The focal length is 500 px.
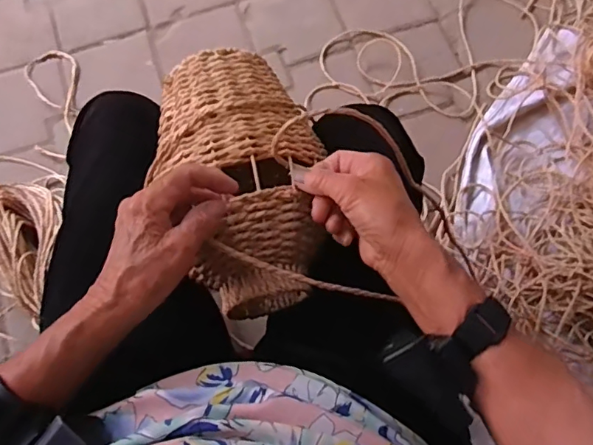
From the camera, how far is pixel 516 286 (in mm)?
909

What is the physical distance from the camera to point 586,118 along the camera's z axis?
104.5 cm

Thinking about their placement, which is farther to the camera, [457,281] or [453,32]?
[453,32]

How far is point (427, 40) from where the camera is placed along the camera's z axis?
43.51 inches

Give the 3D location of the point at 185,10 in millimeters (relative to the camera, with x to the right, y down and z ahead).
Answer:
(-253, -484, 1139)

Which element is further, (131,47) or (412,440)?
(131,47)

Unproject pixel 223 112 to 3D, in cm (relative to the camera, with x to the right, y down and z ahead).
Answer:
(-6.5, -9.8, 44.3)

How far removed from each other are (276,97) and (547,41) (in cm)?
90.3

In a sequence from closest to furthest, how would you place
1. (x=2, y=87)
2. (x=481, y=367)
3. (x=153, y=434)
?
(x=153, y=434)
(x=481, y=367)
(x=2, y=87)

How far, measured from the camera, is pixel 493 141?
101.5 centimetres

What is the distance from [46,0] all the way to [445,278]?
117.9 cm

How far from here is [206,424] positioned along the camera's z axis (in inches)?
12.11

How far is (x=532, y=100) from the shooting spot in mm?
1029

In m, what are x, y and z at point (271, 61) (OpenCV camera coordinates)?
(-0.053, -0.348, 1.079)

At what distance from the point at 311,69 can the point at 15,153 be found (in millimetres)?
641

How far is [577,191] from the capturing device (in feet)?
3.24

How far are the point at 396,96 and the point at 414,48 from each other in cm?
13.6

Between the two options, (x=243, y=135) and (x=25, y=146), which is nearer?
(x=243, y=135)

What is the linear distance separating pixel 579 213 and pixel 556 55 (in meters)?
0.39

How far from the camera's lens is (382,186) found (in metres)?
0.38

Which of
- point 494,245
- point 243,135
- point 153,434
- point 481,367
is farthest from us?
point 494,245

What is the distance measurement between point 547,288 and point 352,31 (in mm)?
660

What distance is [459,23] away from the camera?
3.686ft
